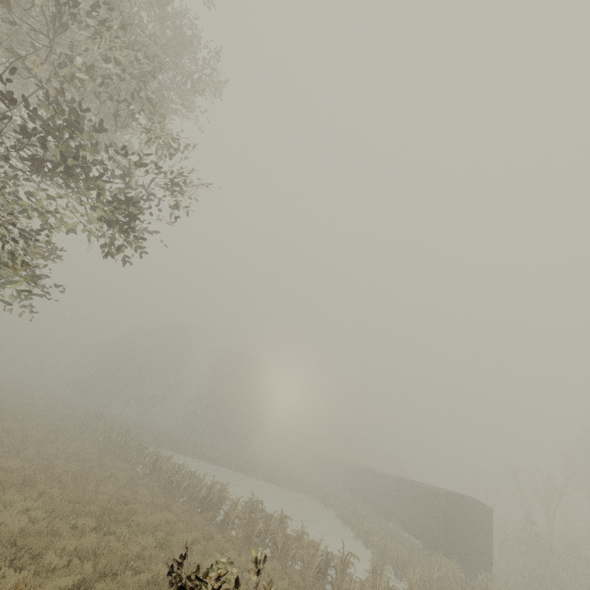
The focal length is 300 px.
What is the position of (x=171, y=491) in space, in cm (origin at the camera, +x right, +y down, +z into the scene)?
(-717, 1147, 1719)

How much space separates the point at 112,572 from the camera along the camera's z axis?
8188 millimetres

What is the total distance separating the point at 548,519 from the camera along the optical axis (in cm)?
2398

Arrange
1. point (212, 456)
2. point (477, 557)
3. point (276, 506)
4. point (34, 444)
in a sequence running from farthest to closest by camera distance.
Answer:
1. point (212, 456)
2. point (276, 506)
3. point (477, 557)
4. point (34, 444)

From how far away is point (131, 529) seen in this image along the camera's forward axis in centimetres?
1145

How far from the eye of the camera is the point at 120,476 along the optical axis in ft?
55.2

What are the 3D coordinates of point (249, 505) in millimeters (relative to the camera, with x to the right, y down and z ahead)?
(-2430, 11219, 15711)

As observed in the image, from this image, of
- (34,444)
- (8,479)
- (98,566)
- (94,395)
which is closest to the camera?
(98,566)

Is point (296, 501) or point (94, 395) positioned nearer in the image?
point (296, 501)

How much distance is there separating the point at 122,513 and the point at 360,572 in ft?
48.4

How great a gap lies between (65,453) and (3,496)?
33.9 feet

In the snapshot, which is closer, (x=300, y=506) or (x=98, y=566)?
(x=98, y=566)

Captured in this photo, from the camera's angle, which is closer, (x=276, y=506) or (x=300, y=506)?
(x=276, y=506)

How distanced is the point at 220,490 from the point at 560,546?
79.9 feet

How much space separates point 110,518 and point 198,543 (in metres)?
3.67

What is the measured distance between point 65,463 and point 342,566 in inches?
606

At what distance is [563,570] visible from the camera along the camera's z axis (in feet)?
71.8

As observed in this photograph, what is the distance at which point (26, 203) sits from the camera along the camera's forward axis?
4.77 metres
